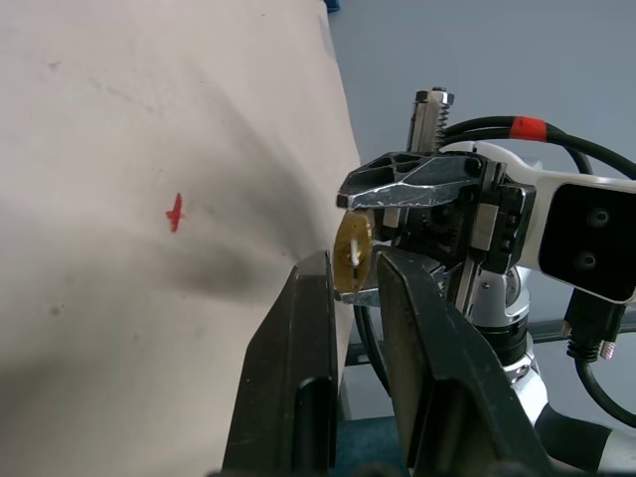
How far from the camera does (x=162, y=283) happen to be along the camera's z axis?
0.13 m

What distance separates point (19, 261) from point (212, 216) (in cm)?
8.8

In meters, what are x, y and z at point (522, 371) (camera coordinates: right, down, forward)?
(0.162, 0.105, 0.304)

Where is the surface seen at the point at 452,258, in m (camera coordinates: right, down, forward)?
(0.058, 0.009, 0.166)

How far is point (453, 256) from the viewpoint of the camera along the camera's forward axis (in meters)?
0.17

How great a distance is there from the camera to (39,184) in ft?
0.31

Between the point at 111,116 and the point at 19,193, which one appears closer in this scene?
the point at 19,193

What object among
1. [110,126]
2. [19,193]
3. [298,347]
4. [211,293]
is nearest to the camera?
[298,347]

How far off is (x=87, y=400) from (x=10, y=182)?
57 millimetres

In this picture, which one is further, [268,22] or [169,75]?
[268,22]

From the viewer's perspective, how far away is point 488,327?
11.45 inches

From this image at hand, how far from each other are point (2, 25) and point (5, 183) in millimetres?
41

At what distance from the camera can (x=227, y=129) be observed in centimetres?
20.3

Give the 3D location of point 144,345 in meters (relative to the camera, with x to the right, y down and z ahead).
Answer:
(-0.054, 0.033, 0.120)

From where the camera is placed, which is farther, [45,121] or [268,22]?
[268,22]

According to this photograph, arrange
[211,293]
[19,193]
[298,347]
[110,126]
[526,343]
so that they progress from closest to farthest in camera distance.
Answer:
[298,347] < [19,193] < [110,126] < [211,293] < [526,343]

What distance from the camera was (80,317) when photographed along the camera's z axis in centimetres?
10.1

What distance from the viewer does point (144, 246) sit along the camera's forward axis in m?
0.13

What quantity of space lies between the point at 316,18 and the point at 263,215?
0.42 metres

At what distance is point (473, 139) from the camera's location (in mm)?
184

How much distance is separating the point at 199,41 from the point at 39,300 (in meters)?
0.15

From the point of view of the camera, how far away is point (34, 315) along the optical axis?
0.291 ft

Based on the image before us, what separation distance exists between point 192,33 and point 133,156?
9.2cm
